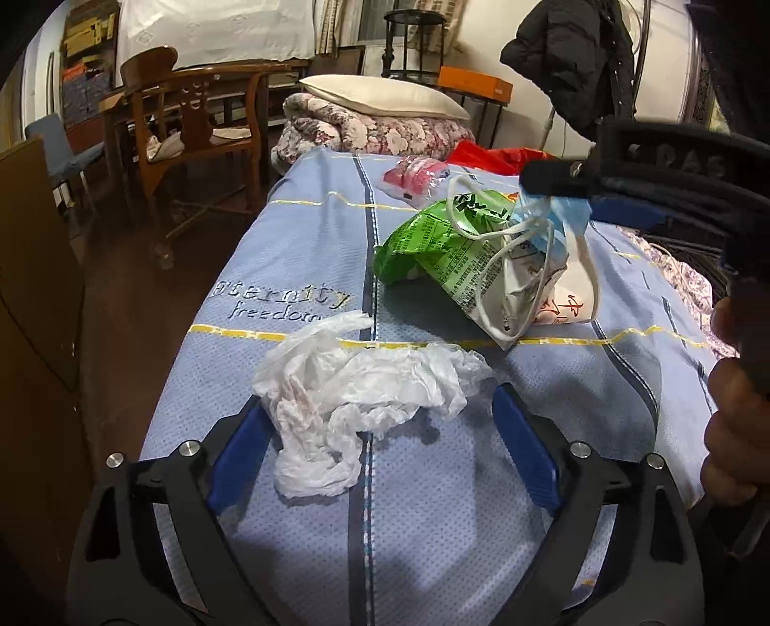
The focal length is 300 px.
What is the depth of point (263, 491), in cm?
8.8
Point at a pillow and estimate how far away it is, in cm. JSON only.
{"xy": [365, 94], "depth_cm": 83.0}
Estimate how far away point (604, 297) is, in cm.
20.5
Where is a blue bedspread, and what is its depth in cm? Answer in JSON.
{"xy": [439, 529], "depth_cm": 8.6}
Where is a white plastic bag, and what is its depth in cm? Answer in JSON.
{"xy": [325, 392], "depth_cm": 10.9}
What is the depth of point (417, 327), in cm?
16.0
